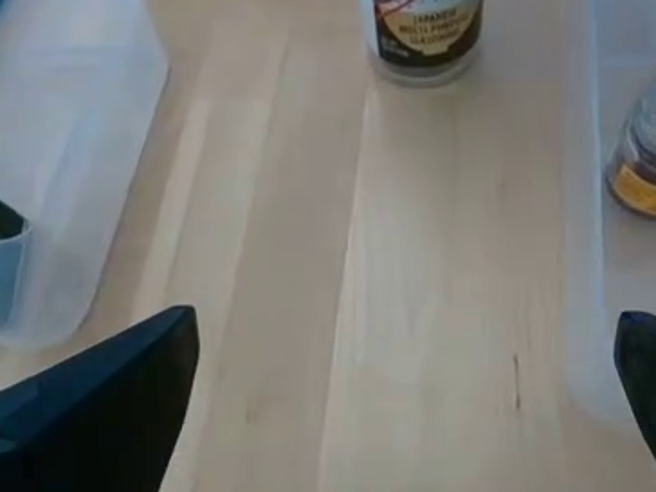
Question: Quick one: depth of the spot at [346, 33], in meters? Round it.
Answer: Looks like 0.32 m.

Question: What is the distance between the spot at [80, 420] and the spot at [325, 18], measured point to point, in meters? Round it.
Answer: It comes to 0.29 m.

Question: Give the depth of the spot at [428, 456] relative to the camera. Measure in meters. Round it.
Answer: Close to 0.22 m.

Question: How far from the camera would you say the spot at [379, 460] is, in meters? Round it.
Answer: Roughly 0.22 m.

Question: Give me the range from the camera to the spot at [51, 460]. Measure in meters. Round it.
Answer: Roughly 0.06 m.

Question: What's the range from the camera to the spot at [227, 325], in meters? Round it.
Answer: Estimated at 0.26 m.

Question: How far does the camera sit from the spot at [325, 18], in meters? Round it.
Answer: 0.32 m from the camera.

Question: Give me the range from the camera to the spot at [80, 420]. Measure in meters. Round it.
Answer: I'd say 0.07 m.

